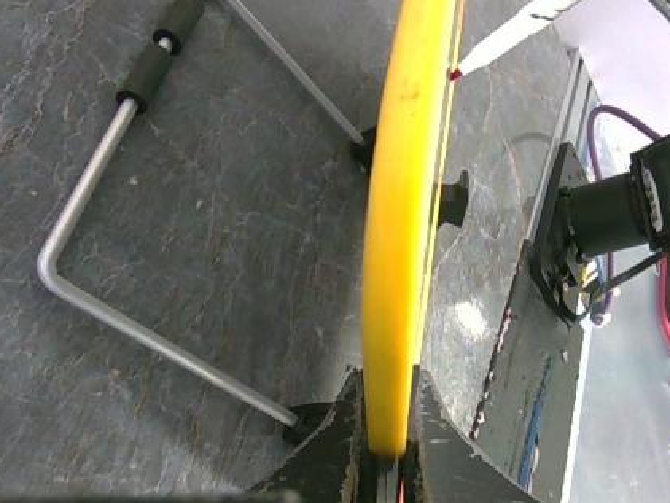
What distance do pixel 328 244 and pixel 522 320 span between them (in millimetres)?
204

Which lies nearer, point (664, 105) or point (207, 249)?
point (207, 249)

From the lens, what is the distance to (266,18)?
0.959 ft

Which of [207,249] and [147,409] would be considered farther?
[207,249]

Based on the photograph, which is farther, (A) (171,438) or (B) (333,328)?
(B) (333,328)

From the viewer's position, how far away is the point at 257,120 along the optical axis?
270 millimetres

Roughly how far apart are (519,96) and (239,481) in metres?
0.43

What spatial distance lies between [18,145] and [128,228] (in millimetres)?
38

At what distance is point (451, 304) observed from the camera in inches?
14.16

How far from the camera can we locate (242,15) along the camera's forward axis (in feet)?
0.91

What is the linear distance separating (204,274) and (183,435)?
0.06 m

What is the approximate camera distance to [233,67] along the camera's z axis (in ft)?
0.88

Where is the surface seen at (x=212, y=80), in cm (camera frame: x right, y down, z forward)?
(-4.7, -6.6, 25.6)

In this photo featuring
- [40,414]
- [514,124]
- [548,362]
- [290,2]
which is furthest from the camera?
[514,124]

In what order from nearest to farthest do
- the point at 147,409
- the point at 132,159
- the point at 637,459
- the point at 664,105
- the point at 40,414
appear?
the point at 40,414
the point at 147,409
the point at 132,159
the point at 637,459
the point at 664,105

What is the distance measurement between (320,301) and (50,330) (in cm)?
11.6

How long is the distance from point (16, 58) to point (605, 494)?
1.624 ft

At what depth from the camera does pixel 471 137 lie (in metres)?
0.44

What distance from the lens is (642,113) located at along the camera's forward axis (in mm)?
782

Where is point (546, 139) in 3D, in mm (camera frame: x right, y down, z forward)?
(196, -104, 571)

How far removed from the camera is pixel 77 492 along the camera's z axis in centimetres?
17.5

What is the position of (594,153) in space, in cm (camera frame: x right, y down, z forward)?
(29.1, -11.0, 68.4)

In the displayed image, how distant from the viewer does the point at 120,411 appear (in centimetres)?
18.9
